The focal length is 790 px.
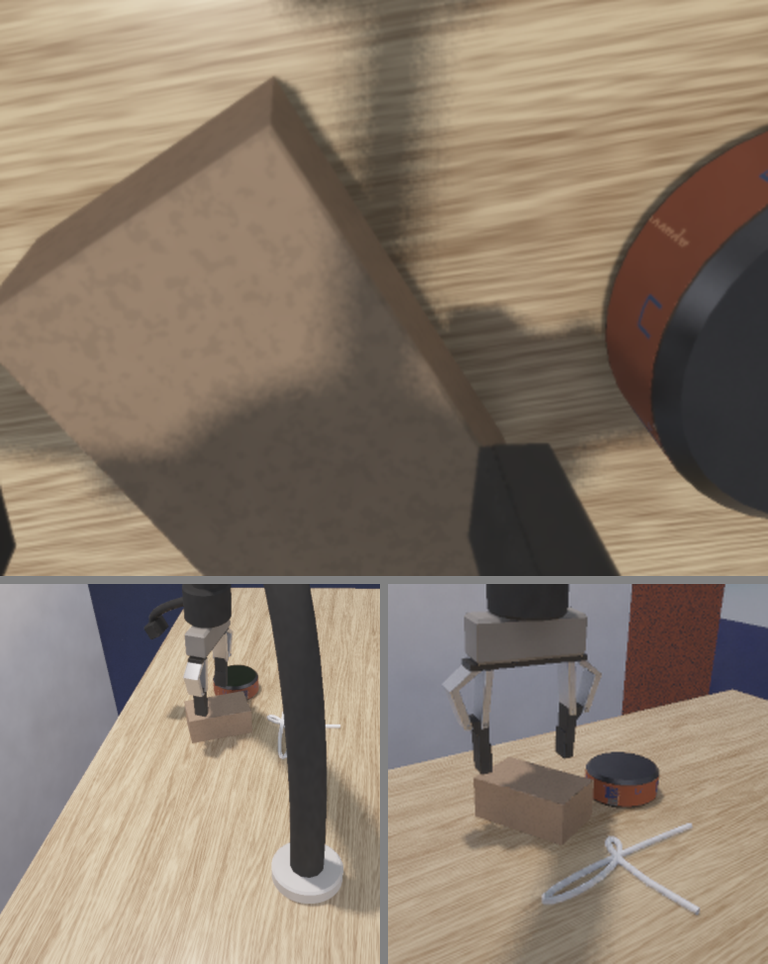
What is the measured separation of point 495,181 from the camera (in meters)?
0.18

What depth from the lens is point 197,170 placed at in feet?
0.41

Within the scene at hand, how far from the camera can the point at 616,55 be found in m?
0.17

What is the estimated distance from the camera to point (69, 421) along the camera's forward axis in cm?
13.8

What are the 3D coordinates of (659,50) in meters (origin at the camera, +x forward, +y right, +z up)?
(0.172, 0.055, 0.048)

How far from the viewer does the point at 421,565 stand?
161 mm

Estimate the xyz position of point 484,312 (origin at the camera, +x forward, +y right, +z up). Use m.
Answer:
(0.192, 0.023, -0.006)

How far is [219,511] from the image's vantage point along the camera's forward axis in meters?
0.15

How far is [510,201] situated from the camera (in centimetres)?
18.1

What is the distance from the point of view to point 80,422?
13.9 centimetres

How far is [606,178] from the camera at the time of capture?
0.595 feet
